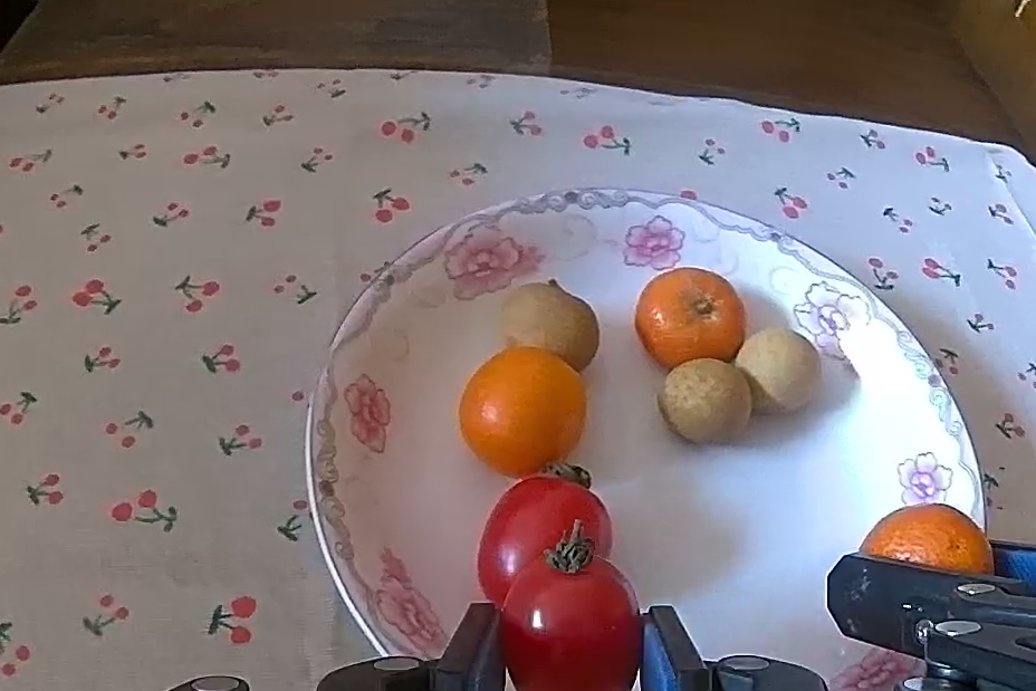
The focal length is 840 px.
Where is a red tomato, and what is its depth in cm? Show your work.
Position in the image: (533, 524)
Opposite edges: (477, 559), (601, 500)
Apparent span = √((601 − 477)² + (559 − 500)²) = 137 px
Real span ≈ 3.3 cm
Depth = focal length × real span ÷ apparent span = 840 × 3.3 ÷ 137 = 20.2 cm
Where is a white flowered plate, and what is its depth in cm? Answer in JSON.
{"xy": [940, 395], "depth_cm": 24.2}
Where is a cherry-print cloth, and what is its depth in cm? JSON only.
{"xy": [25, 373], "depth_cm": 22.6}
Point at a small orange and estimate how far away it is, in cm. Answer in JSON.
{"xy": [927, 543], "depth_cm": 17.8}
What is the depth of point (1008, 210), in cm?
35.9
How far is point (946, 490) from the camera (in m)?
0.229
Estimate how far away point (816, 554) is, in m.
0.236
